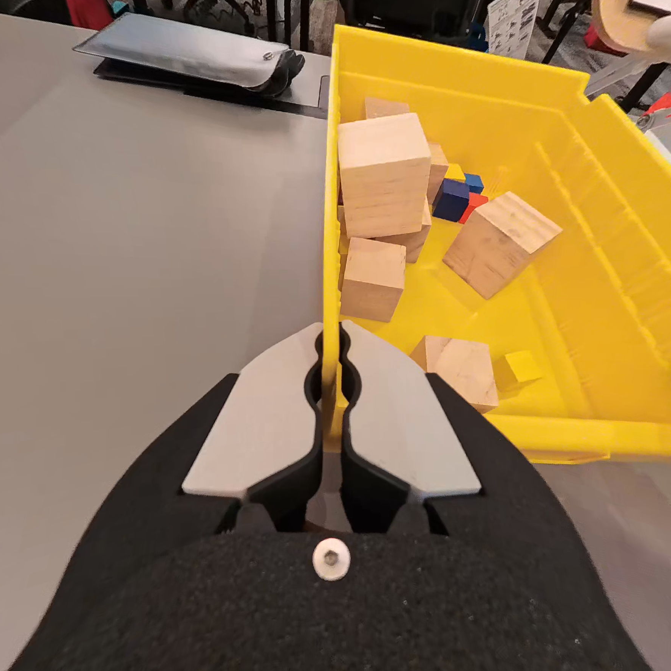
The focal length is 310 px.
<question>Need depth of point (478, 275) from the camera. Give it in inches. Round it. Format: JSON</question>
<answer>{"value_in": 10}</answer>
<question>How far off is point (454, 116) from whoever took this picture in inches? Round it. Format: JSON</question>
<answer>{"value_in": 11}</answer>
<question>Quick one: point (360, 307) or point (132, 59), which is farther out from the camera? Format: JSON</question>
<answer>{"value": "point (132, 59)"}</answer>
